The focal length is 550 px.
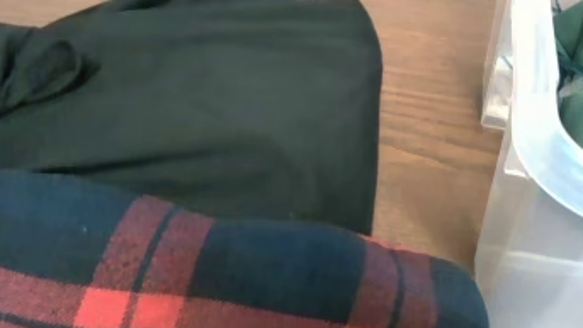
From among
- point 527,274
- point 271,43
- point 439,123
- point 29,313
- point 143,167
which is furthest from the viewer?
point 439,123

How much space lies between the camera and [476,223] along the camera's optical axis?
0.278 meters

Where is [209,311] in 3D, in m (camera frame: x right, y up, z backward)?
(-0.025, -0.046, -0.175)

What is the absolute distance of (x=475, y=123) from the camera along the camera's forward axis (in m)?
0.336

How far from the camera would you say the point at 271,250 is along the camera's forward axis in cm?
18.3

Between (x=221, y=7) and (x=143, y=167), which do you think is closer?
(x=143, y=167)

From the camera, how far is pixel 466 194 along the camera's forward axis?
29.3 centimetres

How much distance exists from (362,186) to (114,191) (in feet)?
0.357

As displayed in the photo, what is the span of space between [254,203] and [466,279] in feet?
0.297

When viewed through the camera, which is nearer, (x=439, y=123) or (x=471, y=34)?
(x=439, y=123)

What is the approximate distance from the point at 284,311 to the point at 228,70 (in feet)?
0.460

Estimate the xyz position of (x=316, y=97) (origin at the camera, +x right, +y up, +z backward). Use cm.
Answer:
(1.3, 3.1, -26.8)

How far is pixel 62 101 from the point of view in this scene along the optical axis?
0.269 metres

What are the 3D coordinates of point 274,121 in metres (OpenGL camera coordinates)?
(-0.007, 0.019, -0.251)

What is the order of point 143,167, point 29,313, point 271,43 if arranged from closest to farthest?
point 29,313
point 143,167
point 271,43

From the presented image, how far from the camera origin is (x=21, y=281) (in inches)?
7.17

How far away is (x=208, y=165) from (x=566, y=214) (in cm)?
14.9

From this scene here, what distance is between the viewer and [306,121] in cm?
25.6

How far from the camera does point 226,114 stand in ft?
0.828

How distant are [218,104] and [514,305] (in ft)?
0.505

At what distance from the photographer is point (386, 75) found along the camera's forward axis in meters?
0.369

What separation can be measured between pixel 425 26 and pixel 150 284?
311mm

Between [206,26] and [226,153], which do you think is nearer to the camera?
[226,153]
